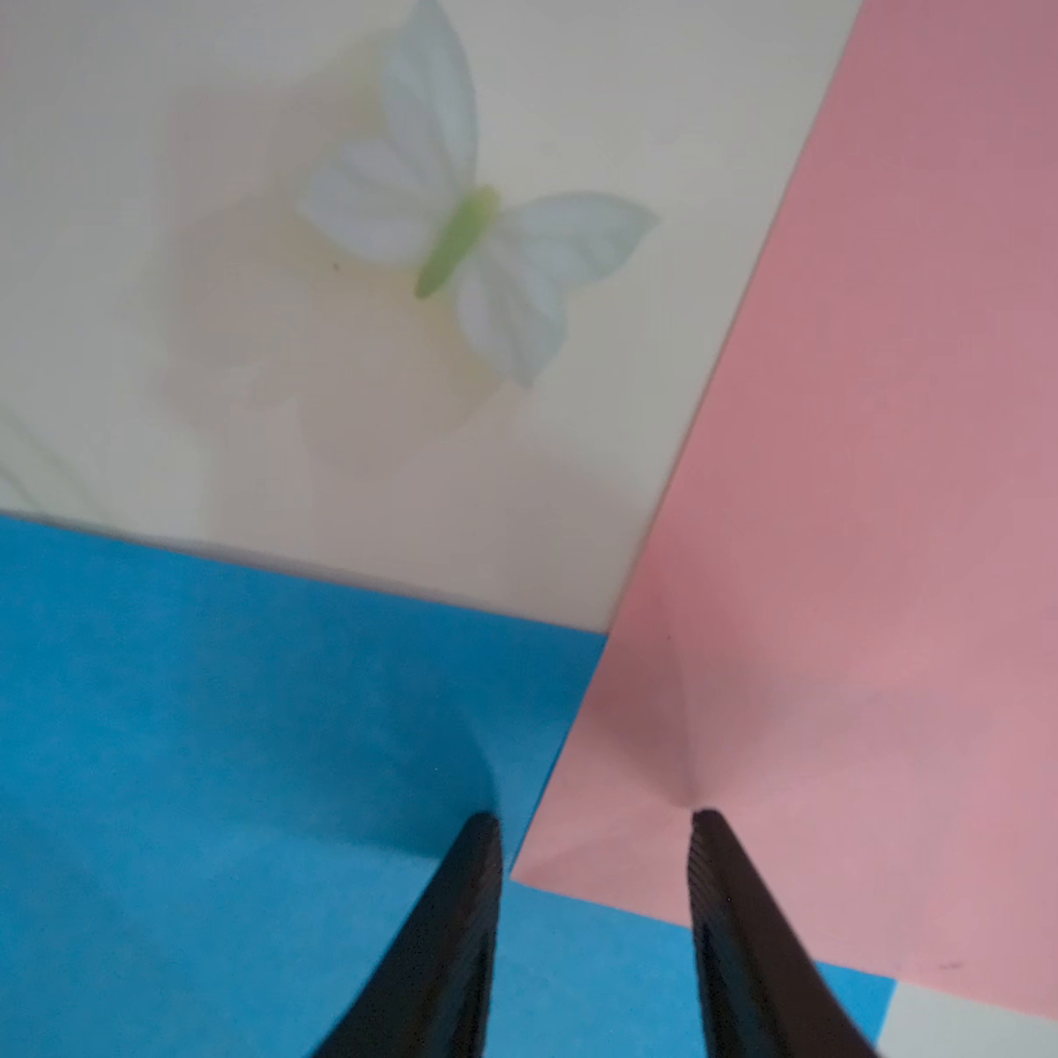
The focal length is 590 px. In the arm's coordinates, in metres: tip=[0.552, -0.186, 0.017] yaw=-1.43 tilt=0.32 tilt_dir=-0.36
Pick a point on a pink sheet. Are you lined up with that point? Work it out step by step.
Pink sheet: at (1039, 633)
Where the gripper would land: (596, 815)
Gap right in the image ≈ 0.083 m
Gap up in the image ≈ 0.026 m
Image right, in the arm's axes = (cos(yaw), sin(yaw)) = (cos(-1.43), sin(-1.43)) = (0.140, -0.990)
Image up, in the arm's axes = (-sin(yaw), cos(yaw)) = (0.990, 0.140)
Move = gap right × image right + gap up × image up = 0.083 × (0.140, -0.990) + 0.026 × (0.990, 0.140) = (0.037, -0.079) m
Target = tip + move = (0.552, -0.186) + (0.037, -0.079) = (0.589, -0.265) m
Distance to move = √(0.037² + (-0.079)²) = 0.087 m
Lined up (within 0.02 m)? 0.087 ≥ 0.02, so no
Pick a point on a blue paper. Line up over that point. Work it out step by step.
Blue paper: at (134, 773)
Where the gripper would land: (596, 815)
Gap right in the image ≈ -0.069 m
Gap up in the image ≈ 0.016 m
Image right, in the arm's axes = (cos(yaw), sin(yaw)) = (cos(-1.43), sin(-1.43)) = (0.140, -0.990)
Image up, in the arm's axes = (-sin(yaw), cos(yaw)) = (0.990, 0.140)
Move = gap right × image right + gap up × image up = -0.069 × (0.140, -0.990) + 0.016 × (0.990, 0.140) = (0.006, 0.071) m
Target = tip + move = (0.552, -0.186) + (0.006, 0.071) = (0.558, -0.115) m
Distance to move = √(0.006² + 0.071²) = 0.071 m
Lined up already (within 0.02 m)? 0.071 ≥ 0.02, so no
